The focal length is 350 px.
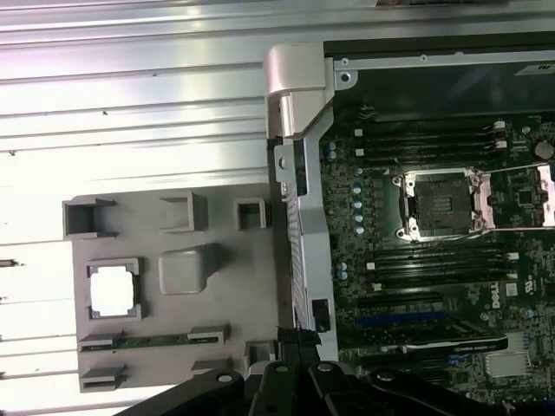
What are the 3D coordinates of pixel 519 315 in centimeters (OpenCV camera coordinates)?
(25.7, 10.9, 35.8)

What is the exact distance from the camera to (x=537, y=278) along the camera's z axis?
0.363m

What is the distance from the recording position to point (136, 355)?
14.18 inches

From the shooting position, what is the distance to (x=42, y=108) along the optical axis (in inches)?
14.72

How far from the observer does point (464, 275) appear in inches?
14.12

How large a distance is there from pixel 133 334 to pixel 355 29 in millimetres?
413

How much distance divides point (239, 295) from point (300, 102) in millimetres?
223

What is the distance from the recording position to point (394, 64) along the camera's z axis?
21.5 centimetres

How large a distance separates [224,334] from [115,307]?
0.114 metres

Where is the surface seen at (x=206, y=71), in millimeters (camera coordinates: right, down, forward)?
(-77, -157, 379)

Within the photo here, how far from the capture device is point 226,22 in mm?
382

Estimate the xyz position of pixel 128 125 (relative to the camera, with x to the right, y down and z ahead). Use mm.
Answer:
(-162, -96, 375)

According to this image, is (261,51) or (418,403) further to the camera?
(261,51)

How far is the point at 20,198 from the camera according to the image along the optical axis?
1.214 ft

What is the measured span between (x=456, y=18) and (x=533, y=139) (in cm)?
16.2

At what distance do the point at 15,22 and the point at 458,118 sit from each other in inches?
19.52

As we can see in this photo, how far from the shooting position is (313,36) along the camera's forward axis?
1.255 ft

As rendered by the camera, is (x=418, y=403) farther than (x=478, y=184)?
No

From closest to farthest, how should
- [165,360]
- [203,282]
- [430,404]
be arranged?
[430,404] → [203,282] → [165,360]

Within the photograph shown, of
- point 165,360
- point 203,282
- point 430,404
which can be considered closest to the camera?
point 430,404

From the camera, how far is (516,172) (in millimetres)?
367

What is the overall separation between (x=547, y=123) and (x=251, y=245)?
0.347 meters
